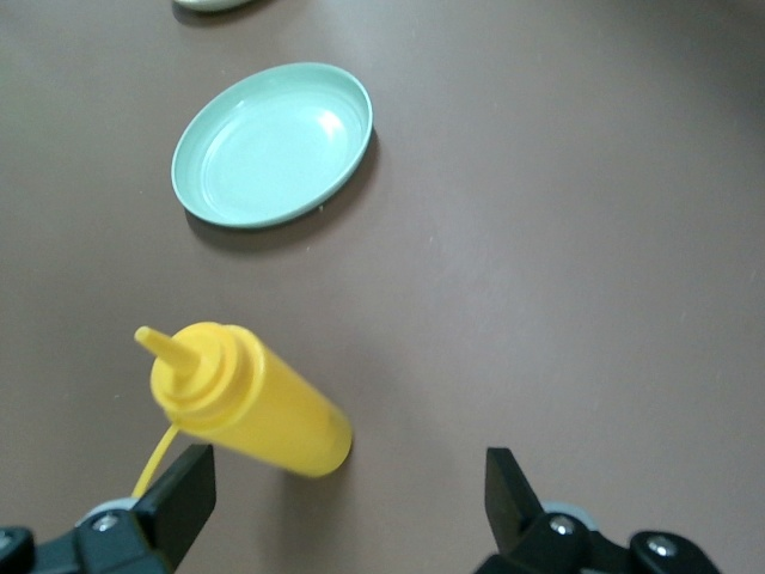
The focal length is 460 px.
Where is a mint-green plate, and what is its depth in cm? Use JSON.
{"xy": [280, 140], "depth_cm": 45.0}
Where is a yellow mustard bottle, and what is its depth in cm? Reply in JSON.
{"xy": [221, 385], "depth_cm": 17.4}
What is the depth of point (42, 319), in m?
0.420
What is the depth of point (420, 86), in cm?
44.7
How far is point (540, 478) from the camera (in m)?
0.266
